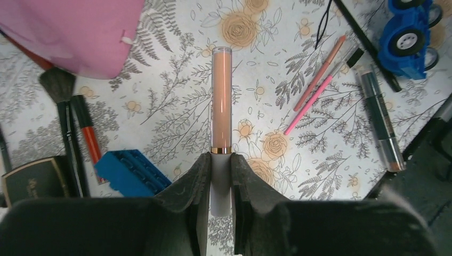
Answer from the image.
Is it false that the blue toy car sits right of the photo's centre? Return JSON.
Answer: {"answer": "no"}
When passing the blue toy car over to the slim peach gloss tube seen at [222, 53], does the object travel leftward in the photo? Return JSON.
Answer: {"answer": "yes"}
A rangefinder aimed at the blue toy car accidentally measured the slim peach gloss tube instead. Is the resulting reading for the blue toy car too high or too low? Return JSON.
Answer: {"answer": "too low"}
